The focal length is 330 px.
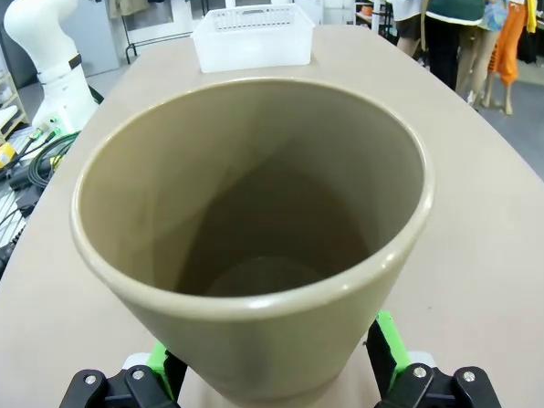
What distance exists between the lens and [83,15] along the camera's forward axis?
9.121ft

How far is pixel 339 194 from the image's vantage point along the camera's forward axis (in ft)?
0.425

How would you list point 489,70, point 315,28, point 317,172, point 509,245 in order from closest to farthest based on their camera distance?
point 317,172
point 509,245
point 315,28
point 489,70

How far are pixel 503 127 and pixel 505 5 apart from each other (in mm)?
981

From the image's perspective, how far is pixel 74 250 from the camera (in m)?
0.265

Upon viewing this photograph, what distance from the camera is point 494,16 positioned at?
138.8 centimetres

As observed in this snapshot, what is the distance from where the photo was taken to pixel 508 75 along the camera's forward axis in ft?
6.396

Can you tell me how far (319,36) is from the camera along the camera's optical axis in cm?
70.4

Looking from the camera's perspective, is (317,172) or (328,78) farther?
(328,78)

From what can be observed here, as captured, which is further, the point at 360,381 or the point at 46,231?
the point at 46,231

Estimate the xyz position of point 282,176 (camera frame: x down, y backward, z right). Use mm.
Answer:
(-11, -137, 4)

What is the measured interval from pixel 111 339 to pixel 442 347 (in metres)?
0.226

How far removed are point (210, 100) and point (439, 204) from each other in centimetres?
24.3

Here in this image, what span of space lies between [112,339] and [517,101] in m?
3.374

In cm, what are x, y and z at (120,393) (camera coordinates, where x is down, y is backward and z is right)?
(5.8, -8.3, -4.7)

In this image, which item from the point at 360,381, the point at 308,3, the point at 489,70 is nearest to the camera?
the point at 360,381

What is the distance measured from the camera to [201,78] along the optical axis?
0.534 metres

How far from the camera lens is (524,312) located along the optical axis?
0.189m

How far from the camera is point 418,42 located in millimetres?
1843

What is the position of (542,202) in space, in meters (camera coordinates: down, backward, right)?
(-0.005, -0.271, 0.289)

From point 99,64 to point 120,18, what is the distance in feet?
1.902

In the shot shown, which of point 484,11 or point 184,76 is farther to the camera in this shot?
point 484,11

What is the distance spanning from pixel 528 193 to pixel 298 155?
0.306 metres
